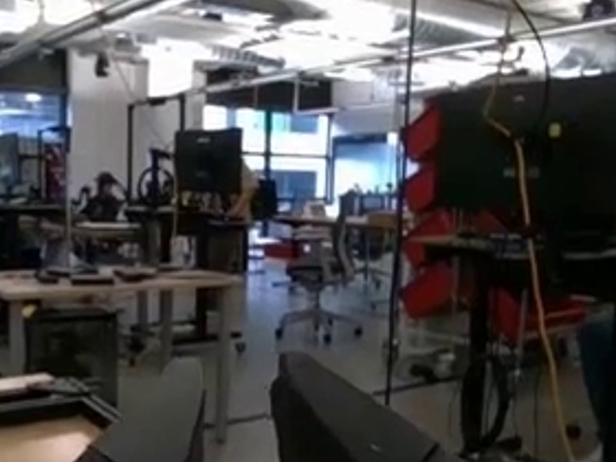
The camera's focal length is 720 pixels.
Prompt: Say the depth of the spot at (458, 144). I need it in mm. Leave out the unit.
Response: 2589

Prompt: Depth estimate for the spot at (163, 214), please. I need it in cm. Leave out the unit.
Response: 439.5

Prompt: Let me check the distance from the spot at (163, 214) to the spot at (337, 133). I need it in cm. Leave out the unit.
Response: 193.1

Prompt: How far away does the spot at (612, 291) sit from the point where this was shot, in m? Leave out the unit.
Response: 2.321

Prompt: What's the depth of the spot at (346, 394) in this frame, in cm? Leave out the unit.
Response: 8.9

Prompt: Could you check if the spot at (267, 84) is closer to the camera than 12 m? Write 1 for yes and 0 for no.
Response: 1

